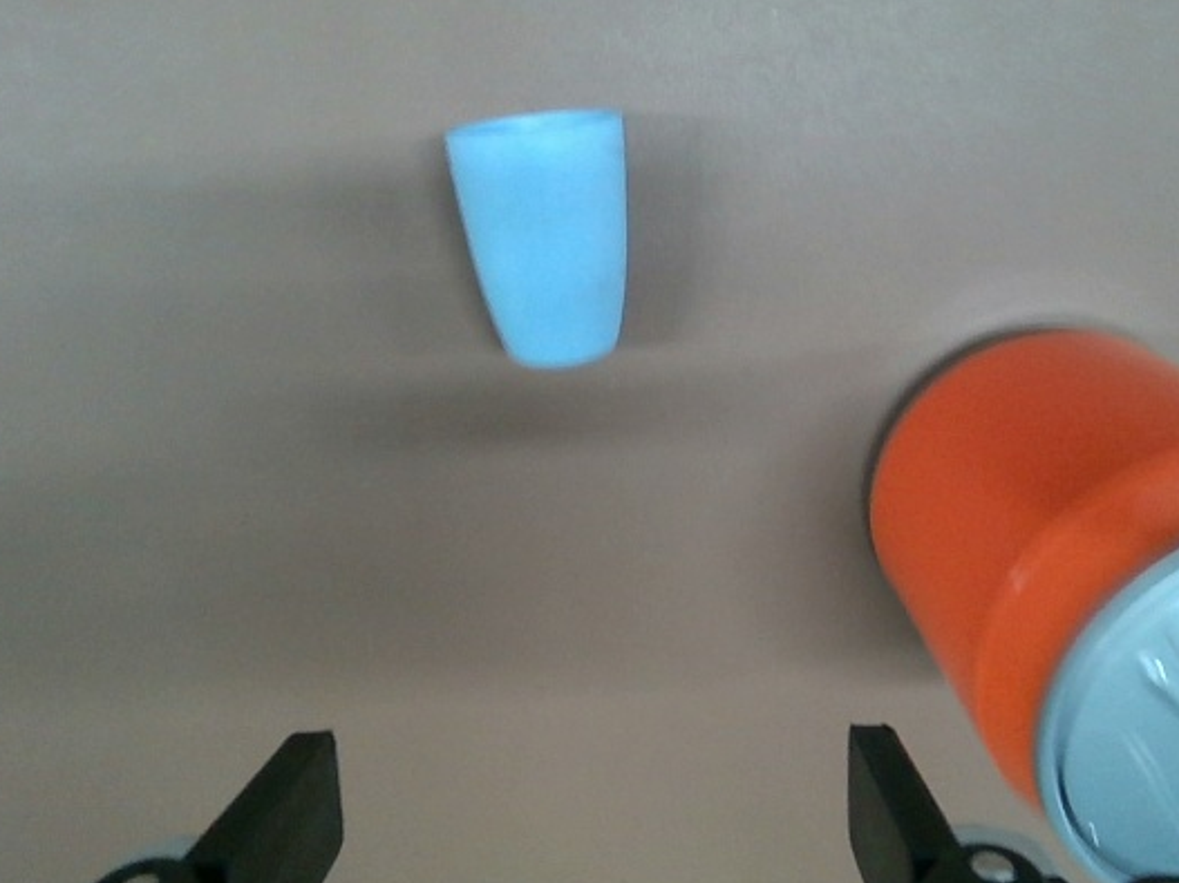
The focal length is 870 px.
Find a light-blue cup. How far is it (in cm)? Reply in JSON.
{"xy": [564, 215], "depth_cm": 36.3}
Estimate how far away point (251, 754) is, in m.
0.532
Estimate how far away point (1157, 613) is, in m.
0.262
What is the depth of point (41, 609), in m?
0.497
